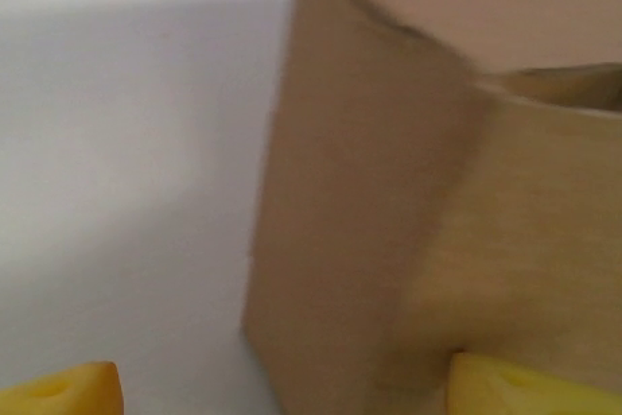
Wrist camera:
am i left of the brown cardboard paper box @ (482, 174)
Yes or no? yes
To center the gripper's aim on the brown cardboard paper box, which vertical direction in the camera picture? up
